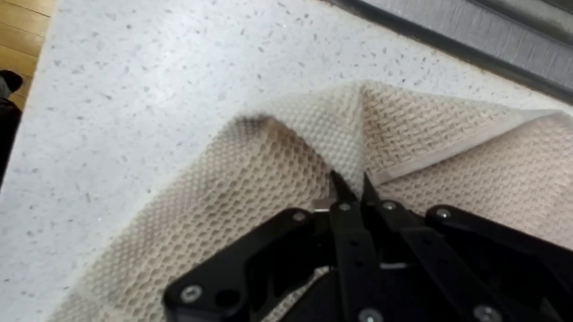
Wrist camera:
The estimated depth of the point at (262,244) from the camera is 4.0 inches.
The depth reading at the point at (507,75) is 7.3 inches.
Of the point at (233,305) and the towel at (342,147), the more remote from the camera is the towel at (342,147).
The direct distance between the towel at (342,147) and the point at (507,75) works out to 4.5 inches.
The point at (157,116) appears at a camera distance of 6.3 inches.
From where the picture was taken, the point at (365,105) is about 6.3 inches away.
